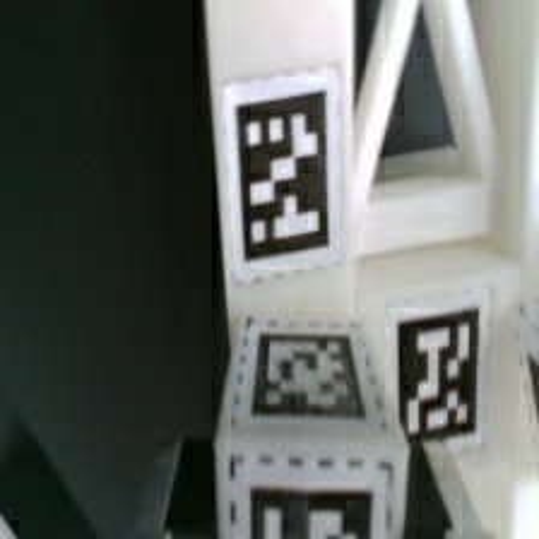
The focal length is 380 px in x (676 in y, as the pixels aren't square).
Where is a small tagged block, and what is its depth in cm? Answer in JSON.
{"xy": [306, 448], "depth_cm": 6.0}
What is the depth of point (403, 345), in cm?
9.2
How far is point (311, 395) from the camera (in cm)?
6.8
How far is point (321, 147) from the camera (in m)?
0.083
